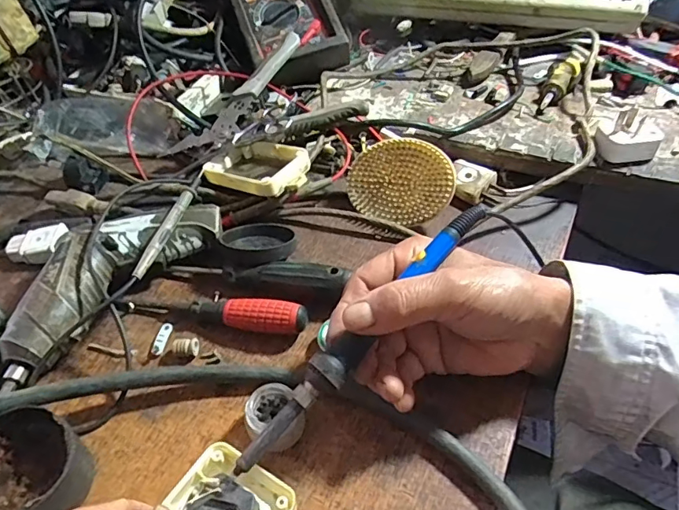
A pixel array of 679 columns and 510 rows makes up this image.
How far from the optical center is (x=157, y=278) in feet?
1.29

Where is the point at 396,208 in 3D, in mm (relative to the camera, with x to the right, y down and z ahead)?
(49, -41, 425)

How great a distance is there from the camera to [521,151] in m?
0.45

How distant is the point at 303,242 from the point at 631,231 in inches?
11.79

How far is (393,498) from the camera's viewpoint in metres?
0.27

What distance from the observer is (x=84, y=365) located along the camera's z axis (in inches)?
13.34

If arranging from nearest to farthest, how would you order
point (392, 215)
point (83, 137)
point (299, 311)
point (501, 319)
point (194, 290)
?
point (501, 319), point (299, 311), point (194, 290), point (392, 215), point (83, 137)

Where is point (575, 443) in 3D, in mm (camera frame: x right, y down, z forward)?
(162, 129, 341)

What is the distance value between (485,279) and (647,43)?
464mm

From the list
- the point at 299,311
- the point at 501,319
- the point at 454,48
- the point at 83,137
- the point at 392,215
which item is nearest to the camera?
the point at 501,319

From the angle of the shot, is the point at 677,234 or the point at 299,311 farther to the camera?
the point at 677,234

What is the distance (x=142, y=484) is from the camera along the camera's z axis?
28.4 cm

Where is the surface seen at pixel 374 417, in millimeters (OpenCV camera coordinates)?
(22, 100, 306)

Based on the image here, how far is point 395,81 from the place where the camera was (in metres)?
0.56

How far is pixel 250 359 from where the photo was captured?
338 mm

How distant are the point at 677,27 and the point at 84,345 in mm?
695

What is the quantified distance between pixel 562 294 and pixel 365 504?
6.39 inches

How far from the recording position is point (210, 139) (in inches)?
18.78

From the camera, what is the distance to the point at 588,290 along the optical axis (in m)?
0.29

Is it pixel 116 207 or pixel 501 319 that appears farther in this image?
pixel 116 207

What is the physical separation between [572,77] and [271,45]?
12.98 inches

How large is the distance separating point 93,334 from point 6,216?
0.620ft
